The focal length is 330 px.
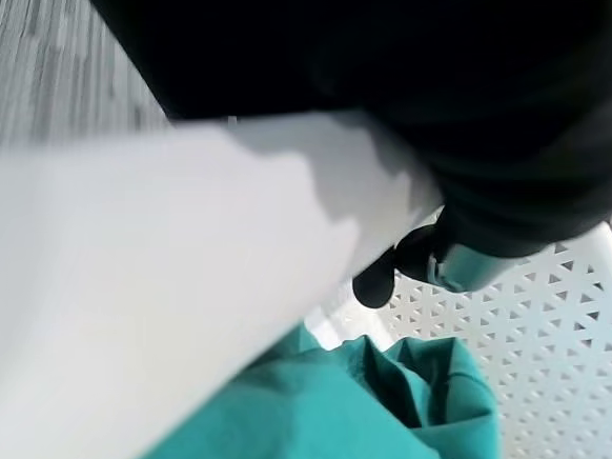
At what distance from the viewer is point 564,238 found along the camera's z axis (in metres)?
0.070

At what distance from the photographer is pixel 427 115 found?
0.183 ft

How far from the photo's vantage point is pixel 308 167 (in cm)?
6.5

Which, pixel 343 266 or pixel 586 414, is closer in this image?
pixel 343 266

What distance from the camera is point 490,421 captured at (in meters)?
0.118

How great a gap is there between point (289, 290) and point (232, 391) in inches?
2.44

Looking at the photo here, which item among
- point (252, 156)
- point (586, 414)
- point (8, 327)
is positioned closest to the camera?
point (8, 327)

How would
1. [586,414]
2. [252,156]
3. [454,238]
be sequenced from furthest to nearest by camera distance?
[586,414], [454,238], [252,156]

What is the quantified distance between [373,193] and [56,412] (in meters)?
0.060

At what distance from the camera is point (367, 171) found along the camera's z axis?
2.66 inches

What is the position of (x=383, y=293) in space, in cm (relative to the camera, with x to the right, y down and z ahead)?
(3.4, 2.8, 14.2)

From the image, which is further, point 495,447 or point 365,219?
point 495,447

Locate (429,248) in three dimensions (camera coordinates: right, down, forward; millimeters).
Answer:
(43, 7, 114)

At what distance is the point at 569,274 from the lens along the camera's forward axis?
0.185 metres

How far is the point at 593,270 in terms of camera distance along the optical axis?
0.177 metres

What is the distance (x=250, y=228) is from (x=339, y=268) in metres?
0.027

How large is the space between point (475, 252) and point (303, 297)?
0.178ft

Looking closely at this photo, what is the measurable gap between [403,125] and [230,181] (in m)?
0.035

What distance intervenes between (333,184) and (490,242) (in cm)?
4.1

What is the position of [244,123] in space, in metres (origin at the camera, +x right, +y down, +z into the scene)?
(-0.010, -0.018, 0.057)

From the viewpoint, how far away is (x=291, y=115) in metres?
0.066

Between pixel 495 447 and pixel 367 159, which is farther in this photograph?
pixel 495 447

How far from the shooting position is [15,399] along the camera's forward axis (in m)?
0.028
